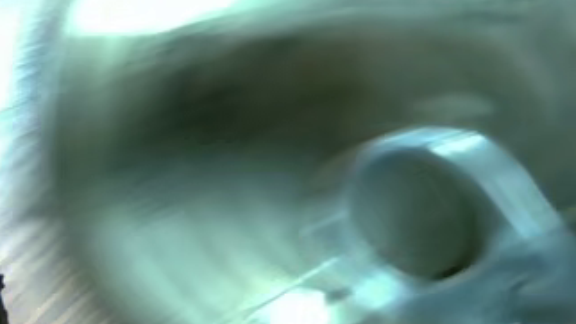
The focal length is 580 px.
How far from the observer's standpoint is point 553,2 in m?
0.079

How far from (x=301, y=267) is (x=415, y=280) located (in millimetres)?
20

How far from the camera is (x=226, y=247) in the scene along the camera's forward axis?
103 mm

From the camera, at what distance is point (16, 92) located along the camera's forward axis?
96 millimetres

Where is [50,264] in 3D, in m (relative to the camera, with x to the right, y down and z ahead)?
(-0.044, 0.019, 0.111)

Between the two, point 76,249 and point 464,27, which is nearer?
point 464,27

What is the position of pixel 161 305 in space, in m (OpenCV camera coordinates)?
(-0.023, 0.026, 0.111)

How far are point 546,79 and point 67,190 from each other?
81 mm

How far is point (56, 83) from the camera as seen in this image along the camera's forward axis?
9.4 cm

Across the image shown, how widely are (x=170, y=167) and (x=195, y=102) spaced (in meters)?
0.013

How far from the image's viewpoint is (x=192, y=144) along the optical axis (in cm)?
9.6

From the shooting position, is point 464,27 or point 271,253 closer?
point 464,27

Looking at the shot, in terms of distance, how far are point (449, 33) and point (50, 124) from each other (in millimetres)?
66

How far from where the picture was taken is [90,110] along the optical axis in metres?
0.095

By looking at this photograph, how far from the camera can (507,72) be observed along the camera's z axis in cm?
8.4

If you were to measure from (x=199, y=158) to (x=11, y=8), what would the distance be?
0.038 meters

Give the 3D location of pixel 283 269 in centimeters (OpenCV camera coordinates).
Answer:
(-0.1, 1.8, 10.3)

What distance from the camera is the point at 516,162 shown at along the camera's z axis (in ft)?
0.294

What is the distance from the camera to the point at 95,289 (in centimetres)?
11.2
